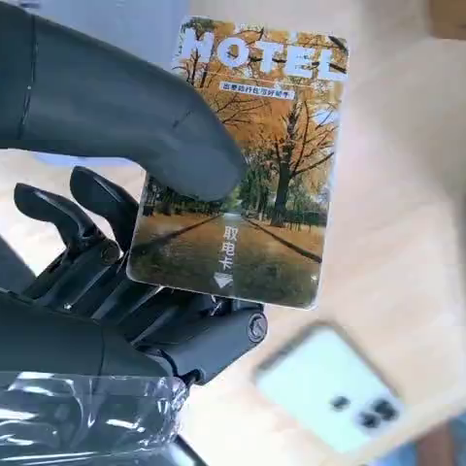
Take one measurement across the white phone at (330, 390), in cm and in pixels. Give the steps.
Real size ~ 8.3 cm
Edge pixels: (299, 420), (363, 360)
Size in the image = sqrt((363 - 299)**2 + (420 - 360)**2) = 88 px
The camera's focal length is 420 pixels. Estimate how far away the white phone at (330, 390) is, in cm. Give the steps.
Distance from the camera = focal length * real size / size in the image = 420 * 8.3 / 88 = 39.6 cm
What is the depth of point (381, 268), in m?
0.348
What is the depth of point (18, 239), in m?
0.255
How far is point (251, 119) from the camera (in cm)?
12.6
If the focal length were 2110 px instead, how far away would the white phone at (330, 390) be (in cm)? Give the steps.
Distance from the camera = focal length * real size / size in the image = 2110 * 8.3 / 88 = 199.0 cm
